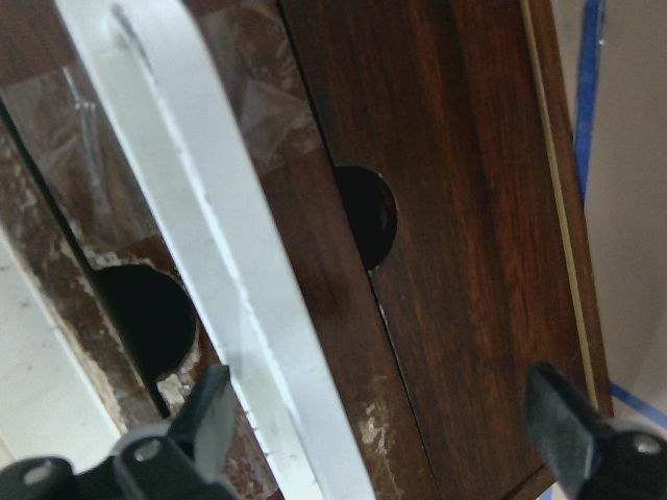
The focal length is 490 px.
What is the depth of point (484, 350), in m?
0.206
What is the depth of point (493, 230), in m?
0.198
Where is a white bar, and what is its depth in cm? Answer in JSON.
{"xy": [142, 49], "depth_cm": 11.0}
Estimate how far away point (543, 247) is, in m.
0.211
